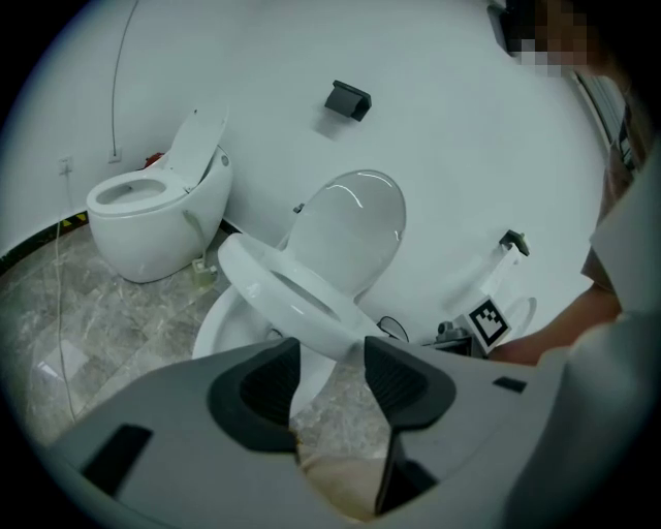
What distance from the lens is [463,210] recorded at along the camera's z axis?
612 millimetres

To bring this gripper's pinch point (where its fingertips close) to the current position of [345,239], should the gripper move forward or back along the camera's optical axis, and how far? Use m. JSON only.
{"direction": "forward", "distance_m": 0.413}

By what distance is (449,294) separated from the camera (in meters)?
0.812

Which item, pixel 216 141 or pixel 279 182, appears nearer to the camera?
pixel 216 141

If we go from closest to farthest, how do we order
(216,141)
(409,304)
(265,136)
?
(216,141)
(265,136)
(409,304)

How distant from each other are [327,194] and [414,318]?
37.33 inches

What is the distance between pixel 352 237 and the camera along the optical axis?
1.698ft

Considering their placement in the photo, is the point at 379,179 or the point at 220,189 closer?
the point at 379,179

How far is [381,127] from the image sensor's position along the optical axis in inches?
21.98

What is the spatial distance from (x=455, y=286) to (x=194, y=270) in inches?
55.19

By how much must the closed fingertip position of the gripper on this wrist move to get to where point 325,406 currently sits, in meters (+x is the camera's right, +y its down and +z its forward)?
(-0.031, 0.606, 0.455)

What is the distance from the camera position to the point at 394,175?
64.0cm

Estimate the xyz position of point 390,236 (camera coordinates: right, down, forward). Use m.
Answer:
(0.199, -0.088, 0.494)

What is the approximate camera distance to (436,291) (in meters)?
0.828

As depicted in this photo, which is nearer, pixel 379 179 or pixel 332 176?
pixel 379 179

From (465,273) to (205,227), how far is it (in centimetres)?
136.1

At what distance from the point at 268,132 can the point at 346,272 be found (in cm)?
85.2

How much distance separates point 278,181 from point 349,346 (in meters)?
0.904

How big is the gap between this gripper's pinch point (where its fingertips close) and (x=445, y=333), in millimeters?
192

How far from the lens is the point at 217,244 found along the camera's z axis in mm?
904

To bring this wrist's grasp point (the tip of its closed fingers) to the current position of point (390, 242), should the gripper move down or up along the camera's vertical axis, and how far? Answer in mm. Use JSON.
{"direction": "up", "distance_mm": 121}

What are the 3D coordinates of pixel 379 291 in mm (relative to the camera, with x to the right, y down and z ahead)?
(298, 179, 922)

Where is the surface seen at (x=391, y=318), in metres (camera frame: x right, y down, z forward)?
(0.375, 0.345, 0.892)

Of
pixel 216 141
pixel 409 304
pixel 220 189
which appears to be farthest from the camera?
pixel 409 304

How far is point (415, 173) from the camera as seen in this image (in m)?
0.609

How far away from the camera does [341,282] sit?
0.553 metres

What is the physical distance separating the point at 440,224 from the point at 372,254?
46.5cm
